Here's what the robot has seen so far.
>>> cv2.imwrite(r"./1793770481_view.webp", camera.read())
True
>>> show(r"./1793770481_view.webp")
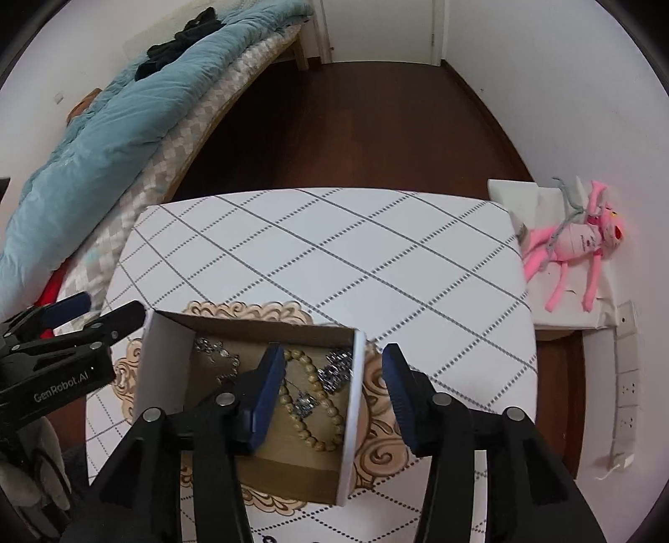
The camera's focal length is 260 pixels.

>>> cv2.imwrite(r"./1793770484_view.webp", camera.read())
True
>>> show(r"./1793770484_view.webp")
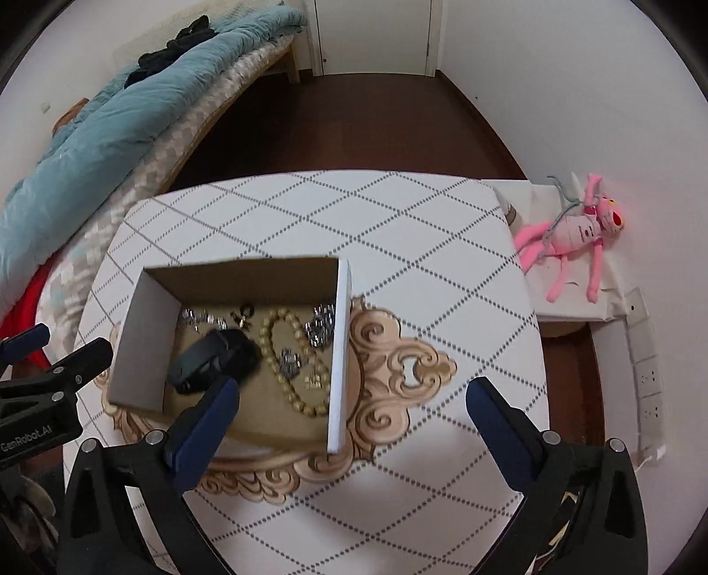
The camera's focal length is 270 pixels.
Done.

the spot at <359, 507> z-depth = 16.3 cm
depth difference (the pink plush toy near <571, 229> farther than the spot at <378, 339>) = 26.8 cm
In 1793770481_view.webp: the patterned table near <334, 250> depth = 26.5 cm
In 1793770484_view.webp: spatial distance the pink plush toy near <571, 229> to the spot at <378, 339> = 61.6 cm
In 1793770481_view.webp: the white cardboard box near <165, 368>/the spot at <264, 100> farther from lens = The spot at <264, 100>
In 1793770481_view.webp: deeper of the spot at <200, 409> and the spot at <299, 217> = The spot at <299, 217>
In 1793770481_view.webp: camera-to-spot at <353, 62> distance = 144.6 cm
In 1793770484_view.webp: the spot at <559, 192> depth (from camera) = 57.7 cm
